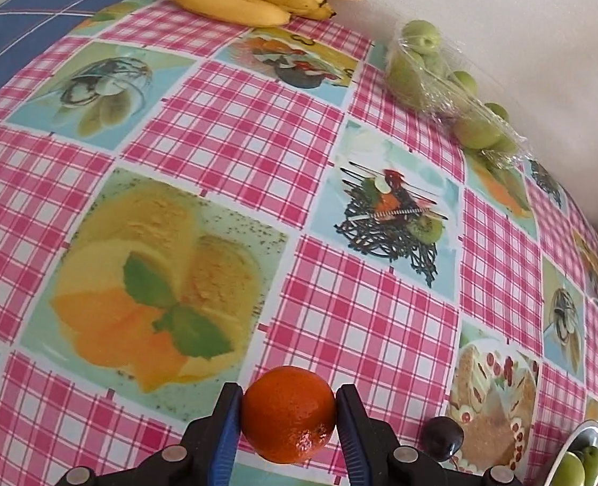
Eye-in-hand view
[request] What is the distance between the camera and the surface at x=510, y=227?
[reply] 0.274 m.
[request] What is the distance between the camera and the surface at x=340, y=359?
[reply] 0.164 m.
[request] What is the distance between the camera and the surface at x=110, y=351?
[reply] 0.128 m.
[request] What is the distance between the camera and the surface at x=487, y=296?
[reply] 0.225 m.
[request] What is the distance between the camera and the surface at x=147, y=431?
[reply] 0.118 m.
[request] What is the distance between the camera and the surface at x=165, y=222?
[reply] 0.166 m.
